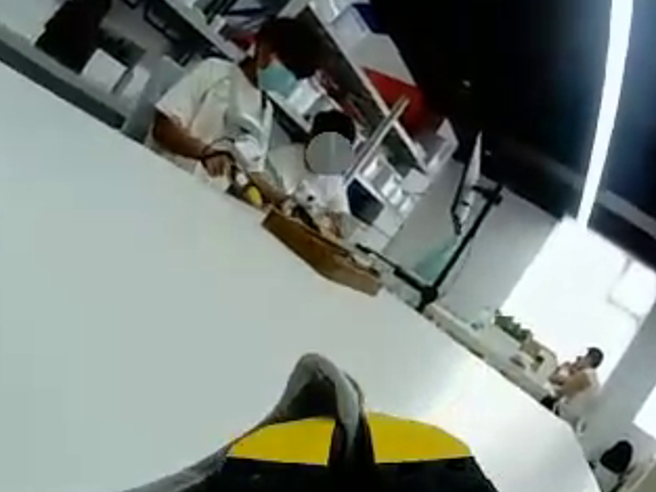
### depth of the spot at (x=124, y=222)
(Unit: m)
Its depth is about 0.460 m.

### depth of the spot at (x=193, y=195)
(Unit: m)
Its depth is about 0.921 m.

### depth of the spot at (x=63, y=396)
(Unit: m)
Its depth is about 0.176 m.

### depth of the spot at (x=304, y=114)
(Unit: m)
Its depth is about 2.857 m.

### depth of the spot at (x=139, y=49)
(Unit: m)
Its depth is about 2.121 m.

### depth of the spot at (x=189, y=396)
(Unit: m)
Its depth is about 0.258 m.

